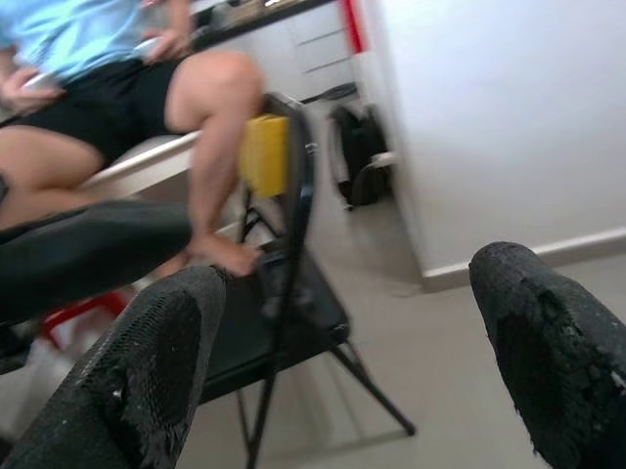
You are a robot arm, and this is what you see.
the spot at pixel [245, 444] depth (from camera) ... 95 cm
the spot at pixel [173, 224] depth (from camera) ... 13 cm
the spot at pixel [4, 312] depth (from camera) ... 12 cm
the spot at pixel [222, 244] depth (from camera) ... 87 cm
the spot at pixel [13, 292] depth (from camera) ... 12 cm
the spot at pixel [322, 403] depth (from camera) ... 99 cm
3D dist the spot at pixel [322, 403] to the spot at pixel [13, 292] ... 97 cm
